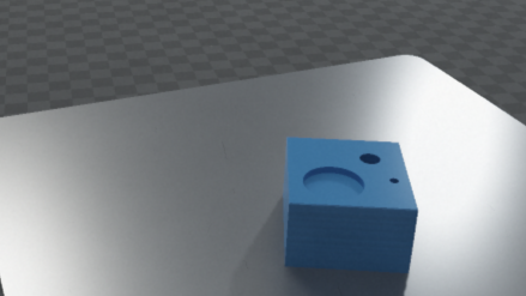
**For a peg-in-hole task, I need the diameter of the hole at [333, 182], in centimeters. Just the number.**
3.1

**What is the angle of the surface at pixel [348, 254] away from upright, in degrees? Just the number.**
0

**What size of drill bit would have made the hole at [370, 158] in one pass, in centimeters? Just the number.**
1.1

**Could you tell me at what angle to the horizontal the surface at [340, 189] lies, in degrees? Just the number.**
0

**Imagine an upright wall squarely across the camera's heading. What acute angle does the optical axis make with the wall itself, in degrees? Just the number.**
60

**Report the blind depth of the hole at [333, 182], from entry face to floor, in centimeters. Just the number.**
0.4

